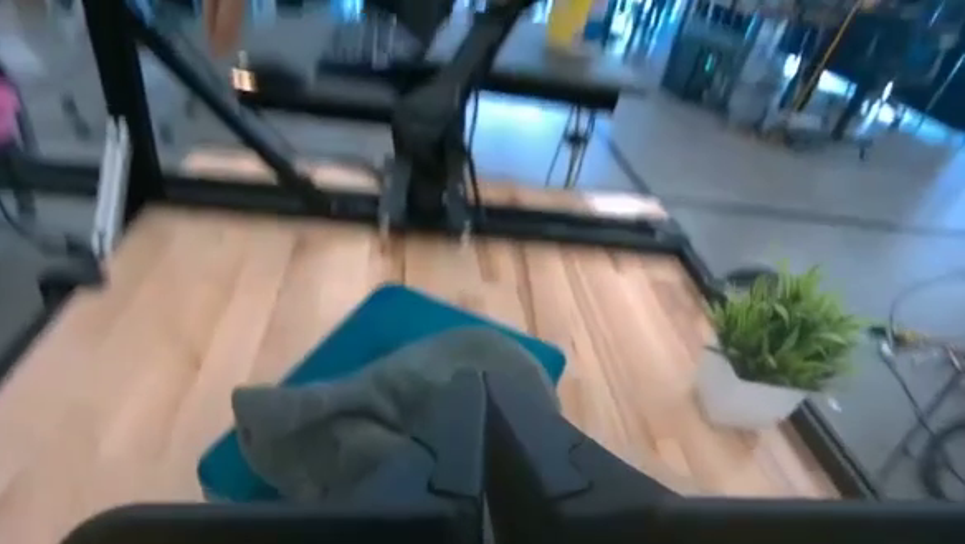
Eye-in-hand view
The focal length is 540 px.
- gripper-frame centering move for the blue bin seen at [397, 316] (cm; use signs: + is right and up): (-4.3, -13.1)
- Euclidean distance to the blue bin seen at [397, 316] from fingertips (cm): 38.6
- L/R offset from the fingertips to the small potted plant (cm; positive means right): 28.2
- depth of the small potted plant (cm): 43.9
